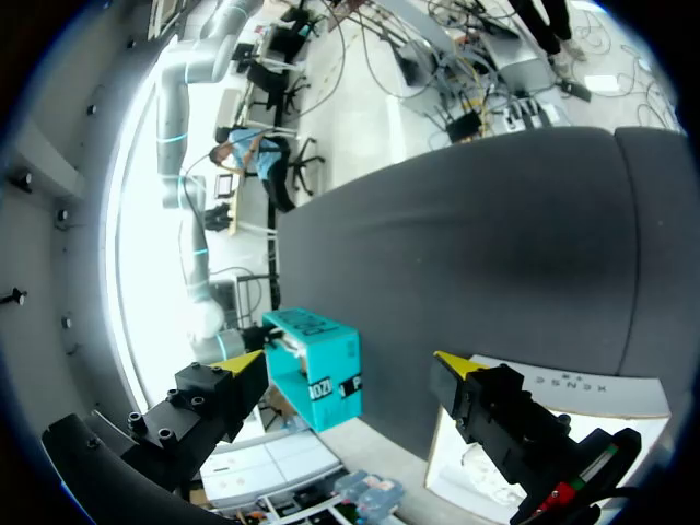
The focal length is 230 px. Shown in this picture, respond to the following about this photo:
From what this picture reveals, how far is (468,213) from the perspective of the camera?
0.34 m

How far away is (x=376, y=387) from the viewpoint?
0.55m

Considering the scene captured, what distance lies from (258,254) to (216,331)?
2.75 m

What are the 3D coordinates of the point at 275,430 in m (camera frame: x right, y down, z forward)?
(-1.170, 2.455, 2.751)

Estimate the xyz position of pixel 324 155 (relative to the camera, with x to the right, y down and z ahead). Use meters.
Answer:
(-0.280, -1.149, 2.133)

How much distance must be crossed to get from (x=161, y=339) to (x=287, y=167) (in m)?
2.83

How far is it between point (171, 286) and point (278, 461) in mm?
2747

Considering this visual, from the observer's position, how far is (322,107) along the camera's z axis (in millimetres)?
2165

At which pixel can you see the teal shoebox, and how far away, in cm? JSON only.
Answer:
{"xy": [317, 366], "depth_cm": 51.7}

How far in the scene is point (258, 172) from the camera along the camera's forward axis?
202.6cm

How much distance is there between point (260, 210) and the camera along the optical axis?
3.14 meters

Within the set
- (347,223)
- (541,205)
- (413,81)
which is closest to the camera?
(541,205)

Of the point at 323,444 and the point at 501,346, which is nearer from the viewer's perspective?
the point at 501,346

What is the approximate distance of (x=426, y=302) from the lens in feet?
1.39

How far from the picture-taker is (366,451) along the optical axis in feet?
6.18

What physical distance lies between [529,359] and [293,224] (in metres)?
0.89

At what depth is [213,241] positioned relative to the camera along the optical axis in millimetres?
2766

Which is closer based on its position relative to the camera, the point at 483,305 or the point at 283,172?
the point at 483,305
